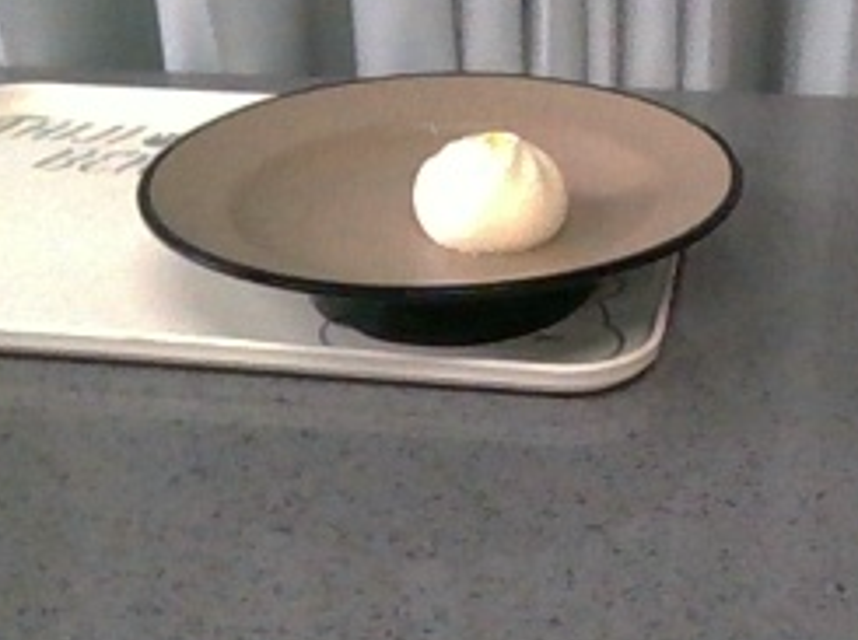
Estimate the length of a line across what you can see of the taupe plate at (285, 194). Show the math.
True size ~ 22.0 cm
Edge pixels: (141, 192), (737, 192)
Size in the image = 737 - 141 = 596 px
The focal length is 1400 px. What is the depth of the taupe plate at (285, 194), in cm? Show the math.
Depth = focal length * true size / size in the image = 1400 * 22.0 / 596 = 51.7 cm
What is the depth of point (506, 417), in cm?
46.4
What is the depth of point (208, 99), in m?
0.726
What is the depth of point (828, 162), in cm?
68.0
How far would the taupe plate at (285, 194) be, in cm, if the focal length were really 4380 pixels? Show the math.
Depth = focal length * true size / size in the image = 4380 * 22.0 / 596 = 161.7 cm
